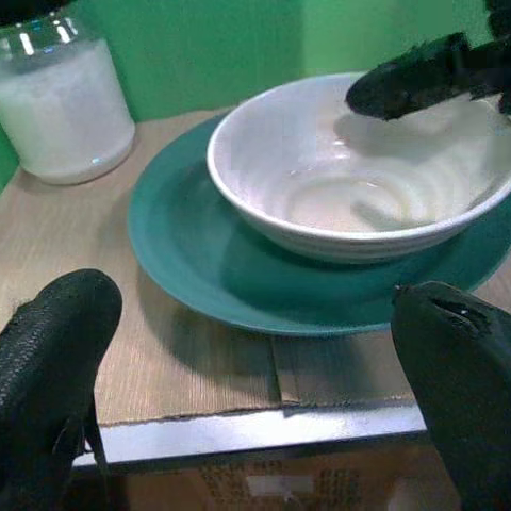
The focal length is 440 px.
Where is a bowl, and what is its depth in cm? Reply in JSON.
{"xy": [340, 185], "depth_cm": 27.1}
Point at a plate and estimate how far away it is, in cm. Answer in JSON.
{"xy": [194, 245], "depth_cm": 25.6}
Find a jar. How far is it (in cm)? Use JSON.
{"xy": [45, 73], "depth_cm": 30.7}
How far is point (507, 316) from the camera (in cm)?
7.2
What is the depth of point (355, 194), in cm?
26.4
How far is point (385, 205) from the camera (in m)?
0.25
